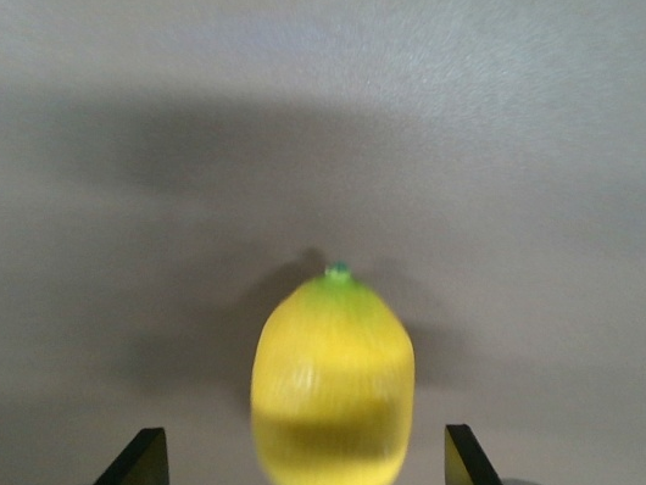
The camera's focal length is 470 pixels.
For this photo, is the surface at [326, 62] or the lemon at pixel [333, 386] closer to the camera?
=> the lemon at pixel [333, 386]
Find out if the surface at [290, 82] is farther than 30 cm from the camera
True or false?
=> false
